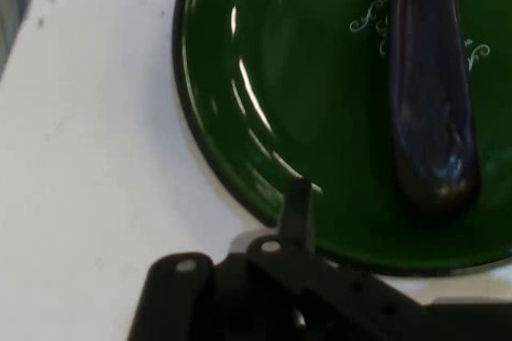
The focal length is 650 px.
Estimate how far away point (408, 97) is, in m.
0.287
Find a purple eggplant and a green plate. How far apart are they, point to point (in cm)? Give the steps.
Purple eggplant: pixel (429, 62), depth ≈ 29.1 cm
Green plate: pixel (282, 71), depth ≈ 32.5 cm
Difference in the image plane ≈ 6.8 cm
Depth difference = 32.5 - 29.1 = 3.4 cm
Straight-line distance = sqrt(difference in the image plane^2 + depth difference^2) = sqrt(6.8^2 + 3.4^2) = 7.6 cm
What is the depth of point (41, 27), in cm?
34.6
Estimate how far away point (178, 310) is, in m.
0.108
